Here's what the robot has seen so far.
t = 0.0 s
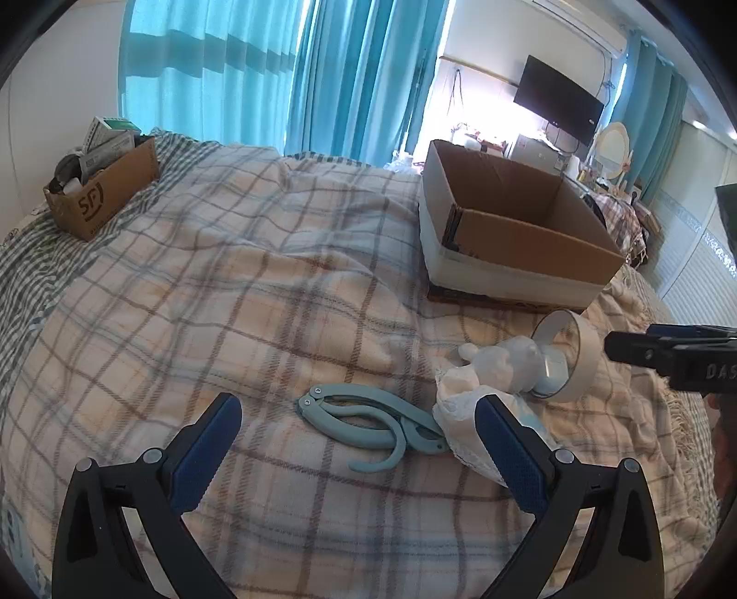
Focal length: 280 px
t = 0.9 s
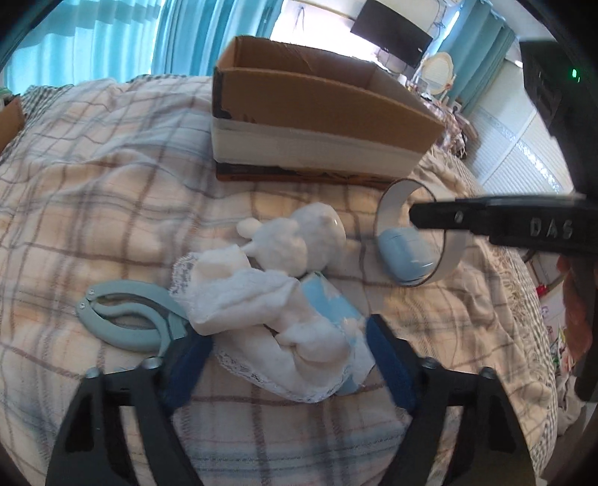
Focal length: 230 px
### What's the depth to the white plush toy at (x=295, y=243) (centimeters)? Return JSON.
{"estimate_cm": 14.9}

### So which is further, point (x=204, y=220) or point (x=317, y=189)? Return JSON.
{"estimate": "point (x=317, y=189)"}

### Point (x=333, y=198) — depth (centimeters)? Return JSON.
{"estimate_cm": 23.2}

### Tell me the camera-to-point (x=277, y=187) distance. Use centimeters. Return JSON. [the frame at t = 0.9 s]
{"estimate_cm": 21.5}

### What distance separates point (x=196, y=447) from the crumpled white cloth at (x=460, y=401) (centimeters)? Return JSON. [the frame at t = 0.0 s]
{"estimate_cm": 14.1}

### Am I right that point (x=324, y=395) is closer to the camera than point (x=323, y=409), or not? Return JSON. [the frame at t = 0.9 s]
{"estimate": true}

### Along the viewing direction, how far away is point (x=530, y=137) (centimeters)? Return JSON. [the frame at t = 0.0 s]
{"estimate_cm": 127.7}

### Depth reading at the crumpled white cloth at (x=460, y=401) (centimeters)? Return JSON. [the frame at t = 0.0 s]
{"estimate_cm": 15.6}

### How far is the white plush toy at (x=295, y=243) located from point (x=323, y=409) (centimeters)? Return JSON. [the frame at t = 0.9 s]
{"estimate_cm": 11.3}

